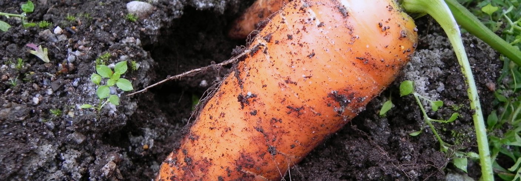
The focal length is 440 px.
how long the green sprout at (x=429, y=121) in real life
Answer in centimetres. Digits only.
=> 4.5
Not the length, the width: how wide is the green sprout at (x=429, y=121)? Answer in centimetres. Digits only.
=> 2.1
